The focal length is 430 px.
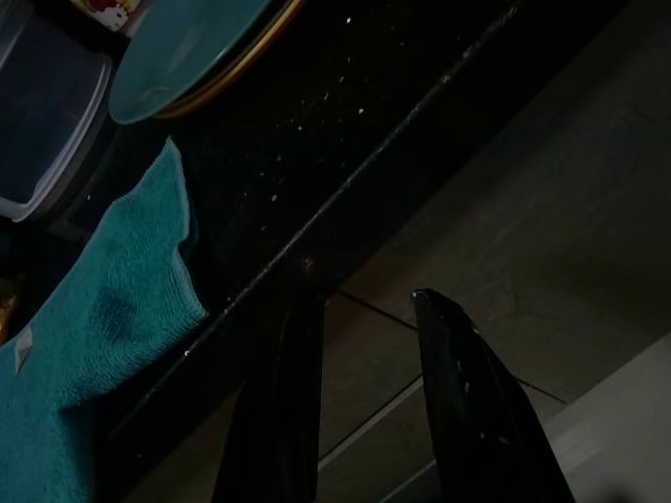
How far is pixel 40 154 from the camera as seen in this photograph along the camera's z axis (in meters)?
0.437

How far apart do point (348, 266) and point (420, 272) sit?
3.43 inches

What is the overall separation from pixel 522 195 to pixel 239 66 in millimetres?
174

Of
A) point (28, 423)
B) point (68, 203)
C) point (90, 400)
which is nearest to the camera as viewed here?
point (90, 400)

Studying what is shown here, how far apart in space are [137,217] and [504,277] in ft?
0.799

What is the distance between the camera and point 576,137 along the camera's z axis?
23.0cm

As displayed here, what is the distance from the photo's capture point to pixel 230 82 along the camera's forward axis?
23.1 centimetres

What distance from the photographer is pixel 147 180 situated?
0.917 ft

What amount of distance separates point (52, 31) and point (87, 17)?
75mm

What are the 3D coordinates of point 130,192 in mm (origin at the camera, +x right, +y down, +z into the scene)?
(-137, -34, 289)

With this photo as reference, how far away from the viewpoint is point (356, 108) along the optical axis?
169 mm

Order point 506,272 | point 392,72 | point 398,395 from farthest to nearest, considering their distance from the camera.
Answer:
point 398,395
point 506,272
point 392,72

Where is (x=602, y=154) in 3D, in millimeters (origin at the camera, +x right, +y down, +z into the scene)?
(159, -52, 249)

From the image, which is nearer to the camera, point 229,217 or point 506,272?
point 229,217

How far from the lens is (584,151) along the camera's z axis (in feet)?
0.792

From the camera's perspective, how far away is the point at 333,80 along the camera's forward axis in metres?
0.189

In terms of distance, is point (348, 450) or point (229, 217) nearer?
point (229, 217)

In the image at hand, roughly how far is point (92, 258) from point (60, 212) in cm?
22.8

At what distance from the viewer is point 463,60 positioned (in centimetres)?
14.3

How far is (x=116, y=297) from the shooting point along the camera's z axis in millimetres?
223

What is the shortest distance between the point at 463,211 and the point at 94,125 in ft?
1.267

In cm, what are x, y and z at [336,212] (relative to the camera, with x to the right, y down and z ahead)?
(0.1, -1.2, 16.1)

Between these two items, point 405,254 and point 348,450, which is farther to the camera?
point 348,450
